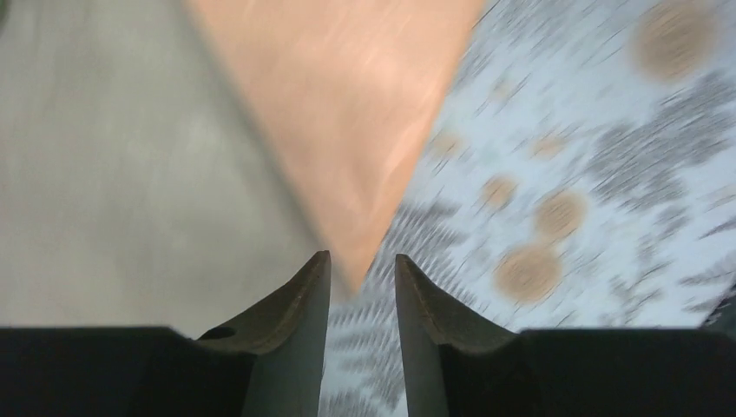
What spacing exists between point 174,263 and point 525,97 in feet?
0.794

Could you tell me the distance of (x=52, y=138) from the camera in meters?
0.231

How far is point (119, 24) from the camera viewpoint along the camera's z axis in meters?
0.208

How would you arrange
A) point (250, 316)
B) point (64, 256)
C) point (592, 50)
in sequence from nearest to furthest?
point (250, 316)
point (592, 50)
point (64, 256)

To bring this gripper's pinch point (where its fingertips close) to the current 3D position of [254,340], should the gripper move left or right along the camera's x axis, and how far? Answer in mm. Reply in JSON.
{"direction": "left", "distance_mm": 19}

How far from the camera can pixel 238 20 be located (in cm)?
20.0

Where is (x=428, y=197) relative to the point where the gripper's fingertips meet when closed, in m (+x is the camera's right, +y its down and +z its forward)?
(0.037, -0.028, 0.074)

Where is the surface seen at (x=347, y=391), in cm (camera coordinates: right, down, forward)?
(-1.6, 12.8, 26.7)

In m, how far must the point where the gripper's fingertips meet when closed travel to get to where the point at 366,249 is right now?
0.082

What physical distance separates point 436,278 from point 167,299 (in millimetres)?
185

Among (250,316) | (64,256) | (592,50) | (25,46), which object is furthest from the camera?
(64,256)

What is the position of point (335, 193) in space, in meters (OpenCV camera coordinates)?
(-0.020, -0.011, 0.219)

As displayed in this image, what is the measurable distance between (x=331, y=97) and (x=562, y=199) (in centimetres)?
14.6

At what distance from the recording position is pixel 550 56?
7.76 inches

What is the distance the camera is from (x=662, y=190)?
211mm

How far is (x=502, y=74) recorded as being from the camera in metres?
0.201

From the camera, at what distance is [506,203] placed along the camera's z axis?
0.221 metres

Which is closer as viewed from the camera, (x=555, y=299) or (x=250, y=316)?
(x=250, y=316)

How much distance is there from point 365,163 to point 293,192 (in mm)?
49

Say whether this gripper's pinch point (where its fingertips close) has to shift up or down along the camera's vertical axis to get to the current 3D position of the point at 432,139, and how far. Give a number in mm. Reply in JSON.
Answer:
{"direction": "up", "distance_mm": 60}

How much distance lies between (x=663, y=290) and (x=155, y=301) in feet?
1.092

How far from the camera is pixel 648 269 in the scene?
8.84 inches

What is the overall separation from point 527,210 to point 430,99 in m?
0.088

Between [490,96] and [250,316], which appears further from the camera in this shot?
[490,96]

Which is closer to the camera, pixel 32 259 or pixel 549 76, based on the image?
pixel 549 76

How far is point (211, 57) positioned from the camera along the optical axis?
8.22 inches

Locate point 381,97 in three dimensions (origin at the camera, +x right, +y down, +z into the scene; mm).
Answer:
(6, -62, 201)
